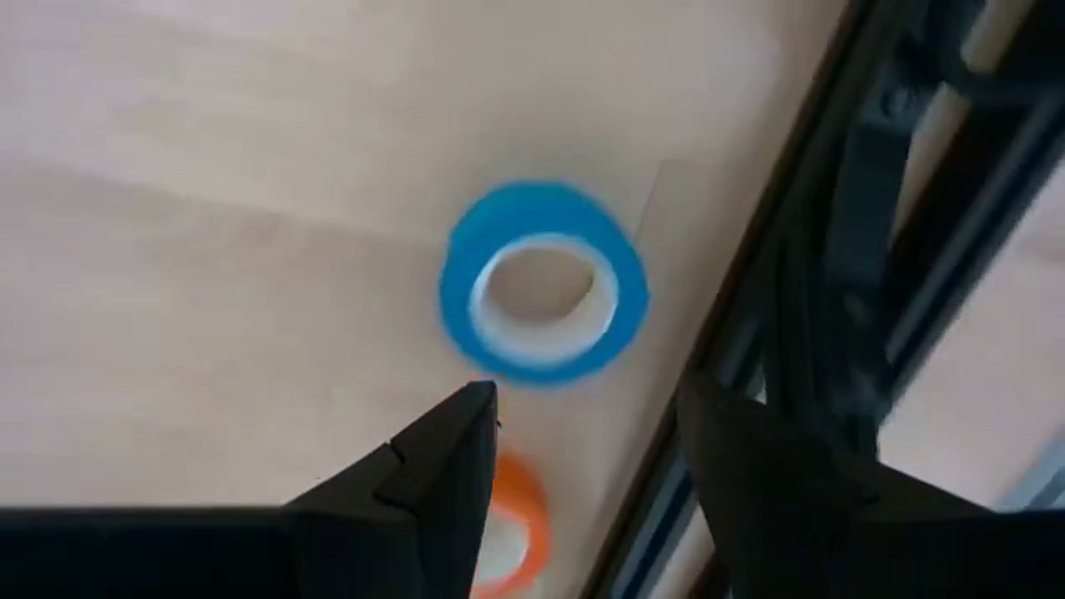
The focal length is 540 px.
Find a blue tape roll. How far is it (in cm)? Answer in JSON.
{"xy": [530, 215], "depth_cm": 15.7}
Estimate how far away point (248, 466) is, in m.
0.219
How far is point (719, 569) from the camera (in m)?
0.246
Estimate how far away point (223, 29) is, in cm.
14.9
